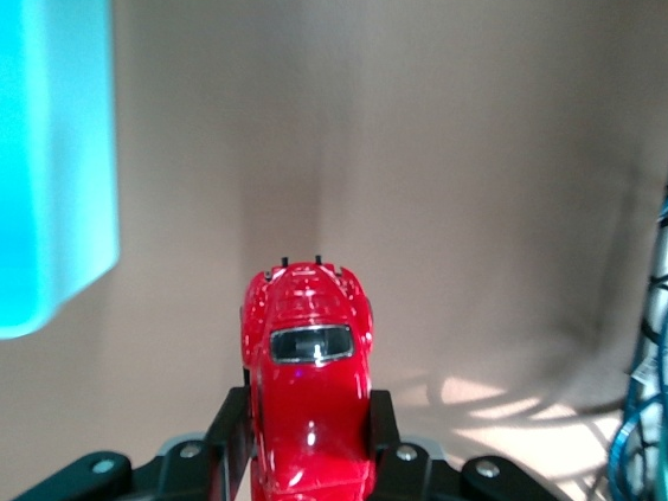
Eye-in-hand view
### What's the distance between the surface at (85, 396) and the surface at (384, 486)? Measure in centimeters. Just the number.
29.3

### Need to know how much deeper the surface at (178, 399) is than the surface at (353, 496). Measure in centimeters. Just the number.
18.2

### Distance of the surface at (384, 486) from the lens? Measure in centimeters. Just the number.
10.1

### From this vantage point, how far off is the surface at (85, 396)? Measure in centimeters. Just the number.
32.2

